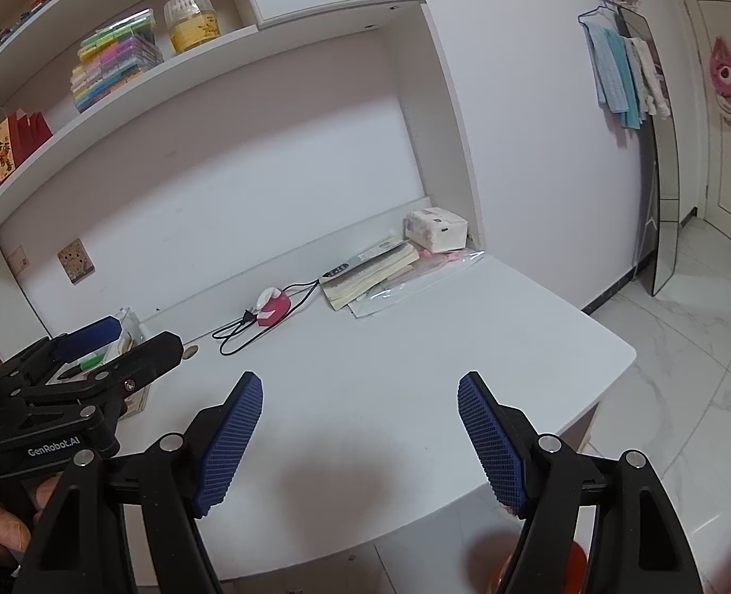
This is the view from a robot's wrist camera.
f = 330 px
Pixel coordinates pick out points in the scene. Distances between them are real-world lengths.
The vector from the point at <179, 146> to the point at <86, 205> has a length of 264 mm.
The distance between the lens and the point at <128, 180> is 532 mm.
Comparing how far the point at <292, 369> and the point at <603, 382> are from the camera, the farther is the point at <292, 369>.
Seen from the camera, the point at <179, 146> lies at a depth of 548 mm.
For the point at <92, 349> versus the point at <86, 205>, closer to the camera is the point at <92, 349>.
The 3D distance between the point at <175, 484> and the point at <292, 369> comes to 499 mm.
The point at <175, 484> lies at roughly 61 mm from the camera.
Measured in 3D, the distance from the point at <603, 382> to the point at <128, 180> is 915 mm.
